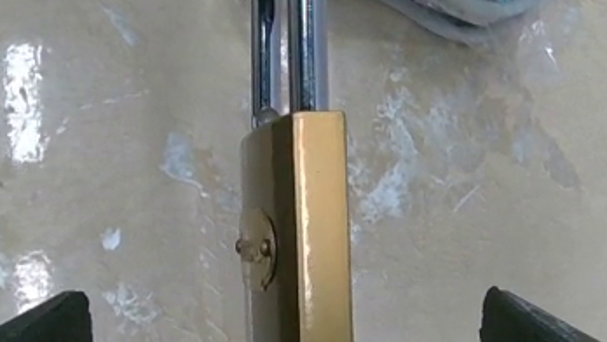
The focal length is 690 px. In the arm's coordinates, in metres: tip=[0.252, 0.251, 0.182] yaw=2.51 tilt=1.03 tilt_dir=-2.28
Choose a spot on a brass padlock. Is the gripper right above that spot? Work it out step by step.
Brass padlock: at (295, 231)
Going straight down, the gripper lands at: (284, 306)
Offset right in the picture ≈ -0.004 m
Offset up in the picture ≈ 0.009 m
Picture right, in the arm's axes = (cos(yaw), sin(yaw)) = (cos(2.51), sin(2.51)) = (-0.807, 0.590)
Picture up, in the arm's axes = (-sin(yaw), cos(yaw)) = (-0.590, -0.807)
Move = offset right × picture right + offset up × picture up = -0.004 × (-0.807, 0.590) + 0.009 × (-0.590, -0.807) = (-0.002, -0.010) m
Target = tip + move = (0.252, 0.251) + (-0.002, -0.010) = (0.250, 0.241) m
Distance to move = √((-0.002)² + (-0.010)²) = 0.010 m
Lined up (within 0.02 m)? 0.010 < 0.02, so yes
